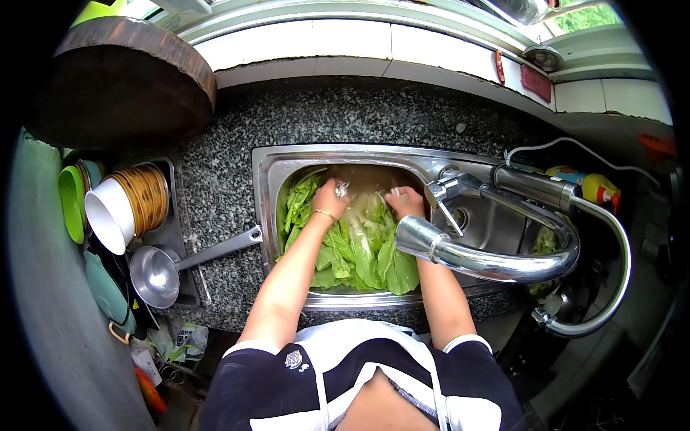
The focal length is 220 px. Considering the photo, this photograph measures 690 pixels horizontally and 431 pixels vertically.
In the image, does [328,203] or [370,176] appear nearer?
[328,203]

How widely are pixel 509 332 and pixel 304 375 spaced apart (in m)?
1.041

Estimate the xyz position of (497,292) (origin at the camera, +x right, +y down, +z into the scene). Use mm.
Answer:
(433, 200, 520)

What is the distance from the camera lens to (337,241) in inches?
20.42

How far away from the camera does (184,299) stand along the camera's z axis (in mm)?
444

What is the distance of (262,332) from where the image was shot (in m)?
0.278

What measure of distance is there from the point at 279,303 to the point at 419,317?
1.221 feet

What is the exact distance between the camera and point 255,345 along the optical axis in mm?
242

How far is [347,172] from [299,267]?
253mm

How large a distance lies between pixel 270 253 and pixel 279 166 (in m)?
0.184

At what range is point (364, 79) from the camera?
0.298m

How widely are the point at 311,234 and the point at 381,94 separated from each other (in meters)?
0.298

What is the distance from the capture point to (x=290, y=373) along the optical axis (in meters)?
0.201

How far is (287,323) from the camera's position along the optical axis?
328 mm

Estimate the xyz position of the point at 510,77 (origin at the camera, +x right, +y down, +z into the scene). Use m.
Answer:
(0.250, -0.228, 0.216)

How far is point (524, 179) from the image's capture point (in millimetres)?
319

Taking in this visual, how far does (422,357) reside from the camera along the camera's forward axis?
0.791 ft

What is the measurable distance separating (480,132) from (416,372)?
458 mm

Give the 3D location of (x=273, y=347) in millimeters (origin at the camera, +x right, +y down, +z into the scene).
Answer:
(-100, 164, 250)
